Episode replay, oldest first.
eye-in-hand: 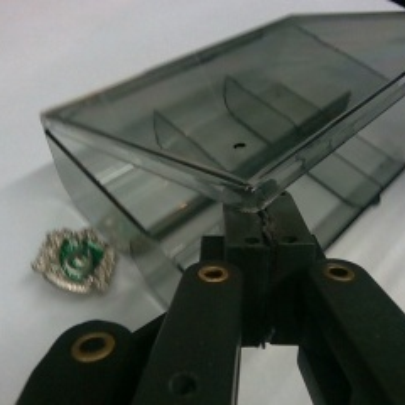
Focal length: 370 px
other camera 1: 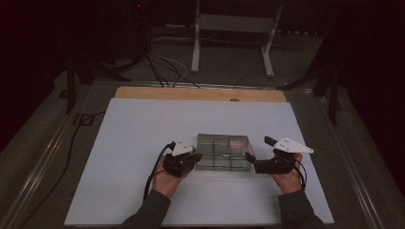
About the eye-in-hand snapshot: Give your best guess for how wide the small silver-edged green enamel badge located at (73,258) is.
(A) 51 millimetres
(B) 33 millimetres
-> B
